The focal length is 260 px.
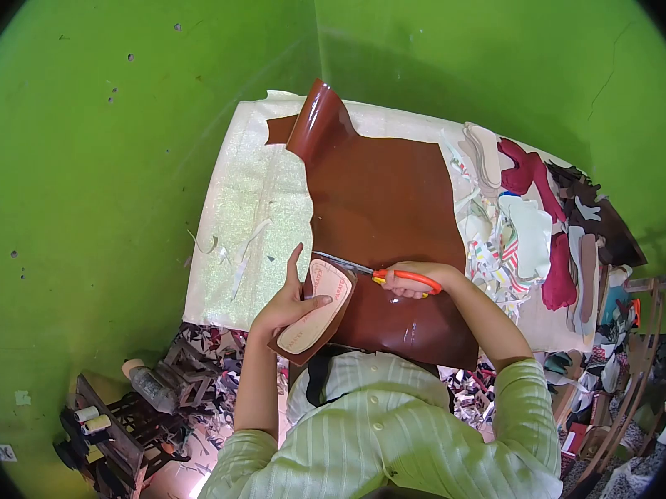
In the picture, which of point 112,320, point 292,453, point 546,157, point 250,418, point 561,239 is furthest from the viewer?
point 112,320

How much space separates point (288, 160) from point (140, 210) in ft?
1.69

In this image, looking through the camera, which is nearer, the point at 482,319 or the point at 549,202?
the point at 482,319

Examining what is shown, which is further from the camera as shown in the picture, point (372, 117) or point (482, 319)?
point (372, 117)

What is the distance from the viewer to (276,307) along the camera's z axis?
1.251 feet

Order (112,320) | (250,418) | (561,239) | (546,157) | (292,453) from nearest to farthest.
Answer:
(292,453) < (250,418) < (561,239) < (546,157) < (112,320)

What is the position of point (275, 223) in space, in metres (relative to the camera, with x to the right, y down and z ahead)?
(-0.128, -0.059, 0.562)

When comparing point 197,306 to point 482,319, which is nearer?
point 482,319

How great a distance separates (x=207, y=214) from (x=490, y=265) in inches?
26.67

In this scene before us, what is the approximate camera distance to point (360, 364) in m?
0.41

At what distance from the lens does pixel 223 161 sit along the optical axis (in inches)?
22.81

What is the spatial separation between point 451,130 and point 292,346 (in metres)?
0.64

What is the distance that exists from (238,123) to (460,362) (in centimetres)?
79.6

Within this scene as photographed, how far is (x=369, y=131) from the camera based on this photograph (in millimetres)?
585

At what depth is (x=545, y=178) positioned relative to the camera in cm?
54.6

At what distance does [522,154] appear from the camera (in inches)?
22.01

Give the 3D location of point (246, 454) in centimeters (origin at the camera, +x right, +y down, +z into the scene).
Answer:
(-10.8, 25.9, 23.3)

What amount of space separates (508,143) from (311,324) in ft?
2.34

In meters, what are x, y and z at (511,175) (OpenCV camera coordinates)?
(0.478, -0.198, 0.547)

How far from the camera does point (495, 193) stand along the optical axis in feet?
1.79

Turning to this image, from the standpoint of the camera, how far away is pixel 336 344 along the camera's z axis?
49.6 cm

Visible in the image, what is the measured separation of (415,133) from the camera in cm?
58.0

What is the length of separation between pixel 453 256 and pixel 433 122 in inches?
14.66
